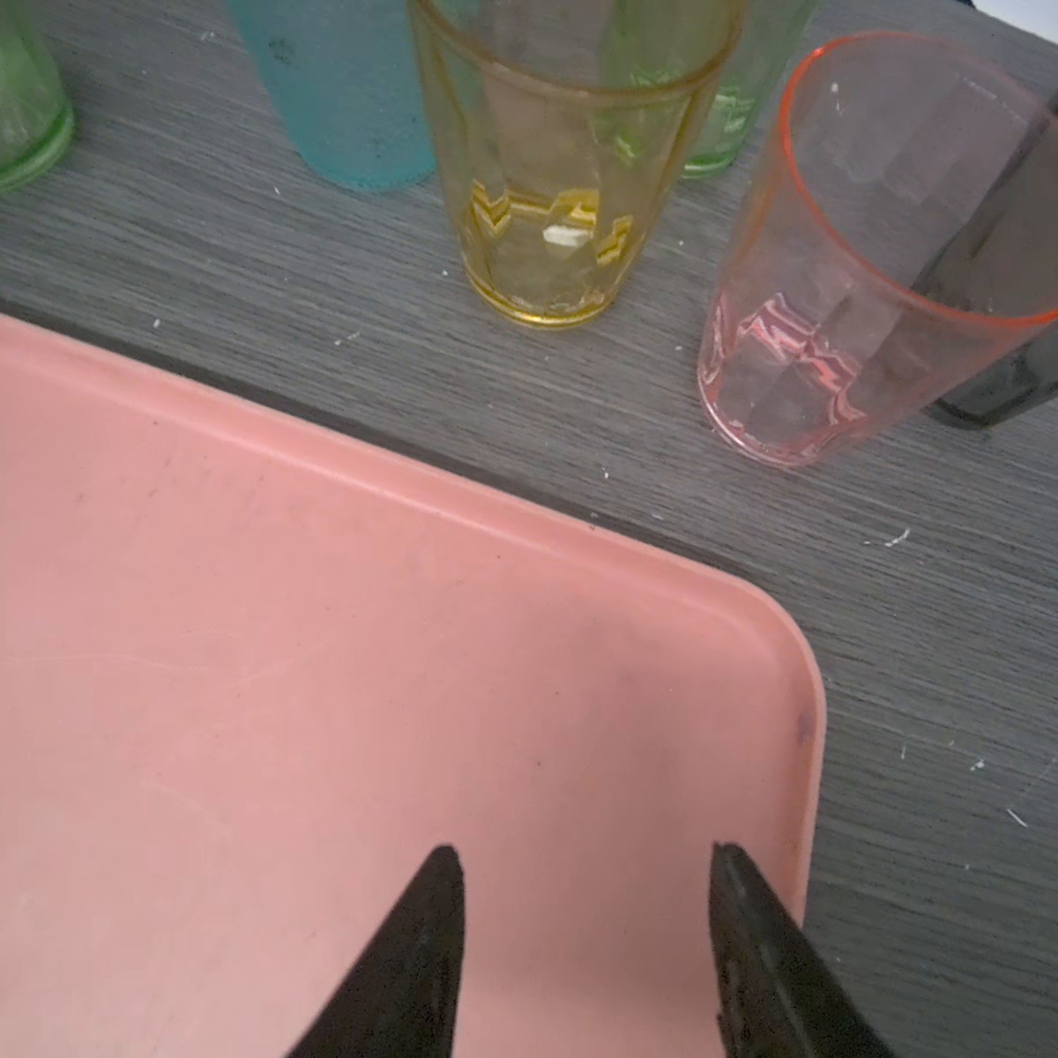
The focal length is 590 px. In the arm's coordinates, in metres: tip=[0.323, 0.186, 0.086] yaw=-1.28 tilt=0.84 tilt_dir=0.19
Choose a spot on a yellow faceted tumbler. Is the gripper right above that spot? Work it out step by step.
Yellow faceted tumbler: pixel (565, 90)
Spot straight below the gripper: (558, 834)
Offset right in the image: about -0.006 m
Offset up in the image: about 0.144 m
Image right, in the arm's axes = (cos(yaw), sin(yaw)) = (cos(-1.28), sin(-1.28)) = (0.287, -0.958)
Image up, in the arm's axes = (-sin(yaw), cos(yaw)) = (0.958, 0.287)
Move = offset right * image right + offset up * image up = -0.006 * (0.287, -0.958) + 0.144 * (0.958, 0.287) = (0.136, 0.047) m
Target = tip + move = (0.323, 0.186) + (0.136, 0.047) = (0.459, 0.233) m
Length of the move = sqrt(0.136^2 + 0.047^2) = 0.144 m
Lined up (within 0.02 m)? 0.144 >= 0.02, so no
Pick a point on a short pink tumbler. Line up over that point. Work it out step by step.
Short pink tumbler: pixel (859, 270)
Spot straight below the gripper: (558, 834)
Offset right in the image: about 0.056 m
Offset up in the image: about 0.105 m
Image right, in the arm's axes = (cos(yaw), sin(yaw)) = (cos(-1.28), sin(-1.28)) = (0.287, -0.958)
Image up, in the arm's axes = (-sin(yaw), cos(yaw)) = (0.958, 0.287)
Move = offset right * image right + offset up * image up = 0.056 * (0.287, -0.958) + 0.105 * (0.958, 0.287) = (0.117, -0.024) m
Target = tip + move = (0.323, 0.186) + (0.117, -0.024) = (0.440, 0.162) m
Length of the move = sqrt(0.117^2 + (-0.024)^2) = 0.119 m
Already lined up (within 0.02 m)? 0.119 >= 0.02, so no
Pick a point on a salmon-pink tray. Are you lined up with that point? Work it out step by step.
Salmon-pink tray: pixel (182, 659)
Spot straight below the gripper: (558, 834)
Offset right in the image: about -0.102 m
Offset up in the image: about 0.042 m
Image right, in the arm's axes = (cos(yaw), sin(yaw)) = (cos(-1.28), sin(-1.28)) = (0.287, -0.958)
Image up, in the arm's axes = (-sin(yaw), cos(yaw)) = (0.958, 0.287)
Move = offset right * image right + offset up * image up = -0.102 * (0.287, -0.958) + 0.042 * (0.958, 0.287) = (0.011, 0.110) m
Target = tip + move = (0.323, 0.186) + (0.011, 0.110) = (0.334, 0.296) m
Length of the move = sqrt(0.011^2 + 0.110^2) = 0.111 m
Lined up (within 0.02 m)? 0.111 >= 0.02, so no
